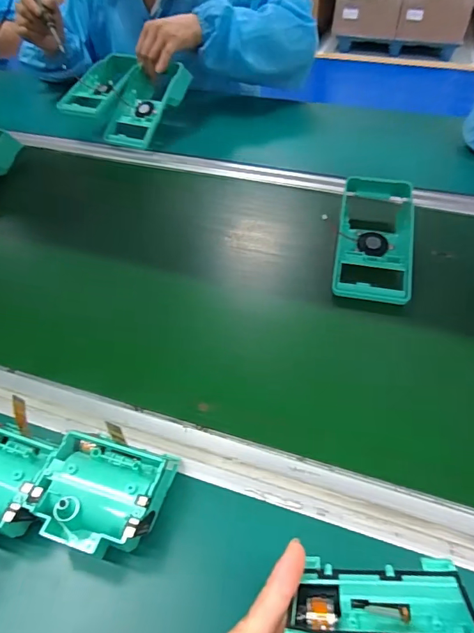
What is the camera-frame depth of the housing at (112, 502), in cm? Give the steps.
Edge pixels: (43, 472), (158, 516)
Real span across the view: about 8.3 cm
Span in the image = sqrt((158 - 43)^2 + (516 - 472)^2) = 123 px
Focal length: about 420 px
Depth = focal length * real span / span in the image = 420 * 8.3 / 123 = 28.3 cm
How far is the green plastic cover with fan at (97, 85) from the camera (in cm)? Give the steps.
Edge pixels: (131, 56), (73, 114)
Real span across the view: about 14.0 cm
Span in the image = sqrt((131 - 73)^2 + (114 - 56)^2) = 82 px
Depth = focal length * real span / span in the image = 420 * 14.0 / 82 = 71.7 cm
